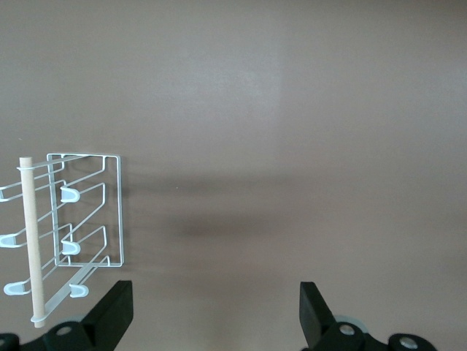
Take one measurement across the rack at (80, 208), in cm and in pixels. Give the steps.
Real size ≈ 26.2 cm
Opposite edges: (58, 153), (63, 298)
Size in pixels = √((63 - 58)² + (298 - 153)²) = 145 px
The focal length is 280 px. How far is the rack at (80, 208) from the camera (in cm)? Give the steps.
Depth = focal length × real size / size in pixels = 280 × 26.2 / 145 = 50.6 cm
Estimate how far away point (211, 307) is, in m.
0.61
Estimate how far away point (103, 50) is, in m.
0.50
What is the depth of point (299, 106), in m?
0.53
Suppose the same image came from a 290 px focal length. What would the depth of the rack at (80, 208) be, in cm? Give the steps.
Depth = focal length × real size / size in pixels = 290 × 26.2 / 145 = 52.4 cm
